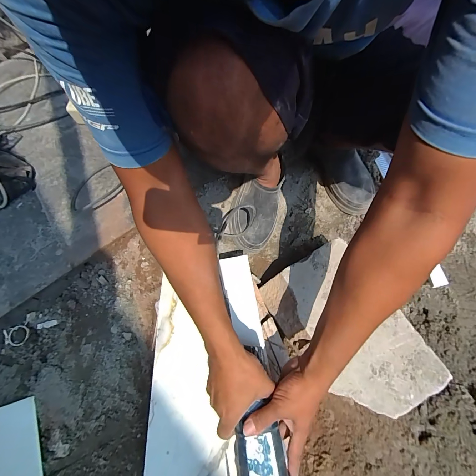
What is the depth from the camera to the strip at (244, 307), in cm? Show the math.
Edge pixels: (232, 255), (250, 346)
Real size across the view ~ 17.1 cm
Size in the image = sqrt((250 - 232)**2 + (346 - 255)**2) = 93 px
Focal length ~ 260 px
Distance = focal length * real size / size in the image = 260 * 17.1 / 93 = 47.8 cm
